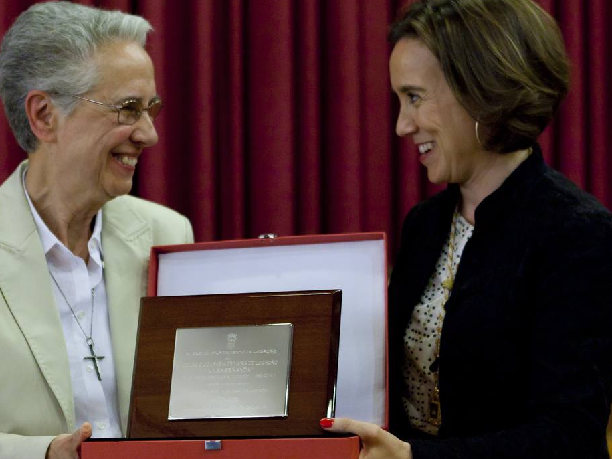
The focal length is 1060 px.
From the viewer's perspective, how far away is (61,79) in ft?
5.76

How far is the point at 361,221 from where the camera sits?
4.90m

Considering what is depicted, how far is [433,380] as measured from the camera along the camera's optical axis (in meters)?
1.73

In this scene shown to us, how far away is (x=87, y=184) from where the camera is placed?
70.3 inches

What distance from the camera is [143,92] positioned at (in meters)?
1.80

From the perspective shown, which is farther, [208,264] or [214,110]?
[214,110]

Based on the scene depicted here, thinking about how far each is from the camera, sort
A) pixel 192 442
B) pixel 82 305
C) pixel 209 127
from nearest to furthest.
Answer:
pixel 192 442 < pixel 82 305 < pixel 209 127

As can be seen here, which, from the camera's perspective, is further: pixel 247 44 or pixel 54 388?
pixel 247 44

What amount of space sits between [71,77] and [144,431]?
24.1 inches

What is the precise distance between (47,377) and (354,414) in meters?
0.49

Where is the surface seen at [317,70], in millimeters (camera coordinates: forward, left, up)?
(4771, -50, 714)

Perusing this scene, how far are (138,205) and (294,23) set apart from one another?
2.96 metres

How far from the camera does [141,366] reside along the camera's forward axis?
5.25 feet

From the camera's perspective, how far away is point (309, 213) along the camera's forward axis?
4.76 m

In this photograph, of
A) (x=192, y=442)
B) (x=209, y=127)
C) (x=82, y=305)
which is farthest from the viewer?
(x=209, y=127)

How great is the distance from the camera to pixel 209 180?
4.50 m

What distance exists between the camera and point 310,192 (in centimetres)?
476

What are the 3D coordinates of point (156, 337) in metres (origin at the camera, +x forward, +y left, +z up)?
(1.62, 0.23, -0.17)

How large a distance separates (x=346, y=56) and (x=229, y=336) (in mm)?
3323

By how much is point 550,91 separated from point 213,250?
604mm

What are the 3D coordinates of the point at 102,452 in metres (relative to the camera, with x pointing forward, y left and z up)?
(1.44, 0.28, -0.31)

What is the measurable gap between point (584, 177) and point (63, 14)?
13.4 ft

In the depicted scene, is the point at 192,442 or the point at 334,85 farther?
the point at 334,85
